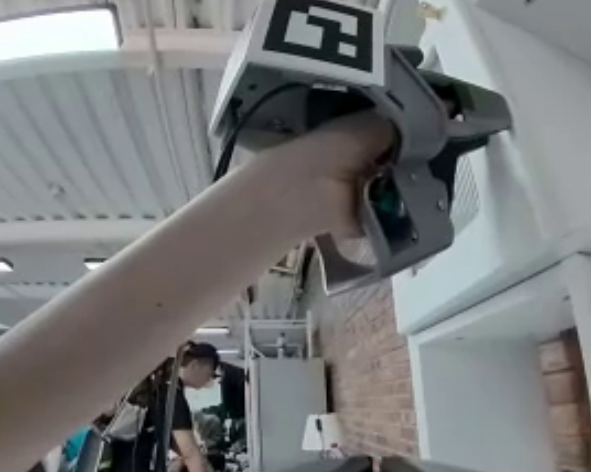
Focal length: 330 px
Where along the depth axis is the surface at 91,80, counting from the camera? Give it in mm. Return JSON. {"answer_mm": 1928}
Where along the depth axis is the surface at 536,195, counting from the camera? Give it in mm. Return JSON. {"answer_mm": 203}
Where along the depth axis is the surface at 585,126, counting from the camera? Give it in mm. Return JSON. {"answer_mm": 249}
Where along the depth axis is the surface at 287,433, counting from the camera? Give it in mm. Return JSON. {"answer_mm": 2080}
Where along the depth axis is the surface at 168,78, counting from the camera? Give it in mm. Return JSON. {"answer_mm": 1934}
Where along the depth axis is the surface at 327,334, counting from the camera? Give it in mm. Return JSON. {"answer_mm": 2544}
